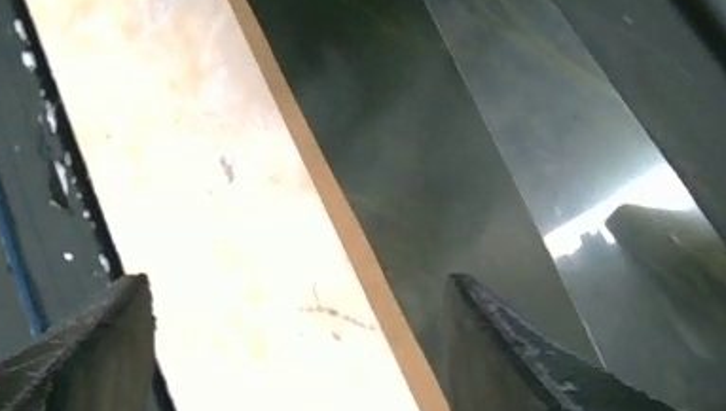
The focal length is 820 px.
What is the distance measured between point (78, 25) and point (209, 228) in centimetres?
12.0

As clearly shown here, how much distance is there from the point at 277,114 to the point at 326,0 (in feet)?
0.144

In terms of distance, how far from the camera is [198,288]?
12.41 inches

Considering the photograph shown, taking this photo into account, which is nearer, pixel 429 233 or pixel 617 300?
pixel 617 300

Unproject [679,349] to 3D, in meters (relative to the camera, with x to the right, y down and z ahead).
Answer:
(0.077, 0.035, 0.206)

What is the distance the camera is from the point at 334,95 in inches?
10.44

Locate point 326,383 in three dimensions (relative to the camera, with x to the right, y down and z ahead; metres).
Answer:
(-0.013, 0.060, 0.278)

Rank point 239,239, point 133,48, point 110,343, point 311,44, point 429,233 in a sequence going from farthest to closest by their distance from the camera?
point 133,48
point 239,239
point 311,44
point 429,233
point 110,343

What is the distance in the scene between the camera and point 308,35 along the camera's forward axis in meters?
0.269

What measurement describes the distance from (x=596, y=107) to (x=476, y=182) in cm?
4.0

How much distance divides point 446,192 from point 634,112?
0.059 meters

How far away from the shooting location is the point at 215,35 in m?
0.300

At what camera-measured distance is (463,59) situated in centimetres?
23.5

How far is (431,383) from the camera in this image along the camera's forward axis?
0.826 ft

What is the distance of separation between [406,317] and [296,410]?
0.061 m

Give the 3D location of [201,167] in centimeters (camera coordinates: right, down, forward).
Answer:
(-6.2, -1.5, 31.0)

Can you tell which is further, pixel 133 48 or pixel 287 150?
pixel 133 48

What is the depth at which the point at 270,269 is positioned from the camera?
0.291 m

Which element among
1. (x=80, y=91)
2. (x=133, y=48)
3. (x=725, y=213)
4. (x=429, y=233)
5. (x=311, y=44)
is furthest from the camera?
(x=80, y=91)

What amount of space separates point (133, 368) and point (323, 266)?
150 mm

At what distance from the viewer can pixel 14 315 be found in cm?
39.0

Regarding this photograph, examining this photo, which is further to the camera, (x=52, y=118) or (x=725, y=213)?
(x=52, y=118)

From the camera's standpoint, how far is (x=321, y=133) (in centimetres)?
27.1
